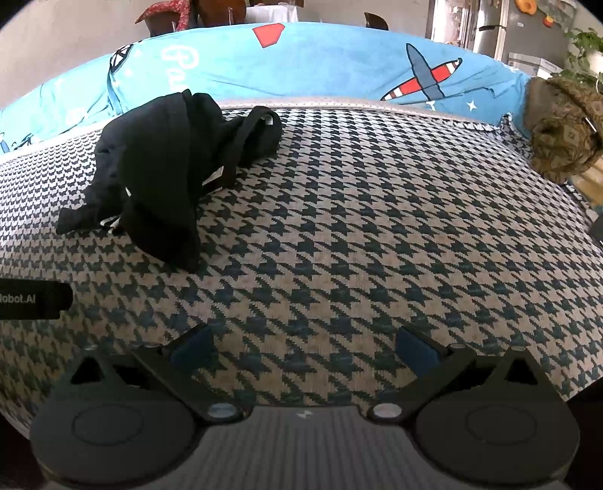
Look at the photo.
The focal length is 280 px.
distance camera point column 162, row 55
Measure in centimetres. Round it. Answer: Approximately 38 cm
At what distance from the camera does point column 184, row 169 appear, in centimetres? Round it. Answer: Approximately 18 cm
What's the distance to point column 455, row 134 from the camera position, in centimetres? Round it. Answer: Approximately 38 cm
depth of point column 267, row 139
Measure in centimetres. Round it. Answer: Approximately 27 cm
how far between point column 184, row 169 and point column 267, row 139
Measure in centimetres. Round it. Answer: Approximately 12 cm
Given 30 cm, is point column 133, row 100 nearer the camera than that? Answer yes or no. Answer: No
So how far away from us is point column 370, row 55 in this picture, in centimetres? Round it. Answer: Approximately 41 cm
